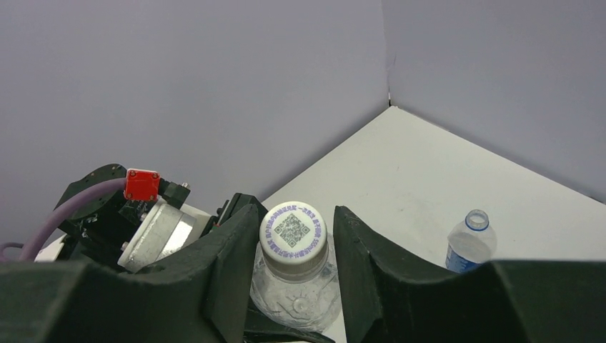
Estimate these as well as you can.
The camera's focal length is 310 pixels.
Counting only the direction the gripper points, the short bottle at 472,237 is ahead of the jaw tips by thirteen centimetres.
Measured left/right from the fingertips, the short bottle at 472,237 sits twenty-six centimetres to the right.
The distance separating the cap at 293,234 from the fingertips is two centimetres.
